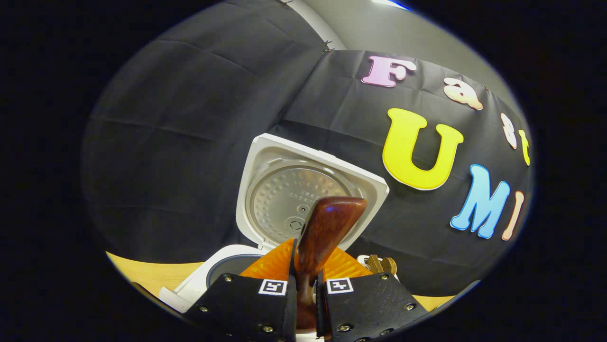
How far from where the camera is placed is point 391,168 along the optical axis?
1.608 ft

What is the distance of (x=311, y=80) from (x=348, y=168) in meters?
0.72

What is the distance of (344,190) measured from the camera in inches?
8.21

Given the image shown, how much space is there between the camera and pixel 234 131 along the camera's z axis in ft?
2.20

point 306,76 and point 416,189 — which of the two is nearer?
point 416,189

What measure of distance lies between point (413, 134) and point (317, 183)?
510mm

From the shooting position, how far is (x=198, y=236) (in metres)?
0.64

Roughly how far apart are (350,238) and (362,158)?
40.7cm

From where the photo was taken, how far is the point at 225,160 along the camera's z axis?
667mm

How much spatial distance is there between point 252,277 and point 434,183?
1.964ft

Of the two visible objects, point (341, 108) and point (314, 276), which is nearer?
point (314, 276)

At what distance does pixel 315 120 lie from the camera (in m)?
0.62

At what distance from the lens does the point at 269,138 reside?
0.614 feet

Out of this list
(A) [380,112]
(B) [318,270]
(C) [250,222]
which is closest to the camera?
(B) [318,270]

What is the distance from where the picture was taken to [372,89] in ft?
1.87

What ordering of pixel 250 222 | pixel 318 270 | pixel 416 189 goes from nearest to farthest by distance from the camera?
pixel 318 270, pixel 250 222, pixel 416 189

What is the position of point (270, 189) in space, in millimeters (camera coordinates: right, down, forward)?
(-50, 25, 216)

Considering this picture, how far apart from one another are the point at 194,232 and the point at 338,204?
93.1cm

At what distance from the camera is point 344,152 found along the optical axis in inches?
22.76

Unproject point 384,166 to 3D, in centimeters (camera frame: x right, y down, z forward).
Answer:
(29.5, -3.7, 51.2)

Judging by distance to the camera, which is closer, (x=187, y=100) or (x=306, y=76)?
(x=187, y=100)

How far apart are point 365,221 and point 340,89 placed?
27.03 inches

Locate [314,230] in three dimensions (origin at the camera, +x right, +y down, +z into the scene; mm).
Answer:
(5, 32, 74)
